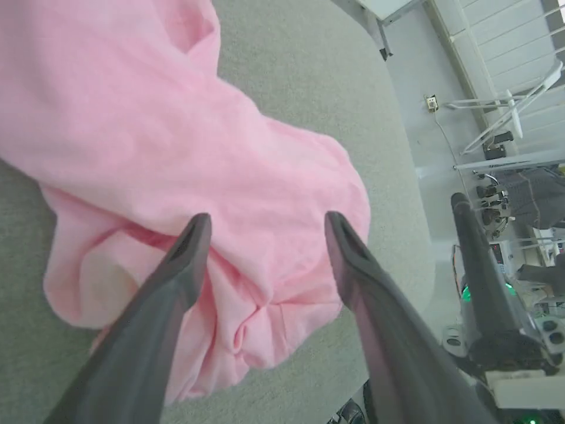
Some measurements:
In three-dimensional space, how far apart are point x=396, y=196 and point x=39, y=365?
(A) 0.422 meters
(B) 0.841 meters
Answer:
A
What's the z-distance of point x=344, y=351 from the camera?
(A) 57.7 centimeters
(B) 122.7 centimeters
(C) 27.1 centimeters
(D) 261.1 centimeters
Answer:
C
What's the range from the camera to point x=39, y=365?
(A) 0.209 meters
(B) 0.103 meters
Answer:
B
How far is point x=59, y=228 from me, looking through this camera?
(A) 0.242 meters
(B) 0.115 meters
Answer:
B
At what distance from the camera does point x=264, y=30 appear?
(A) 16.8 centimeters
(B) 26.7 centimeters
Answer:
B
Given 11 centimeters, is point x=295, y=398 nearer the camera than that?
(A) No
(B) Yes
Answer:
A
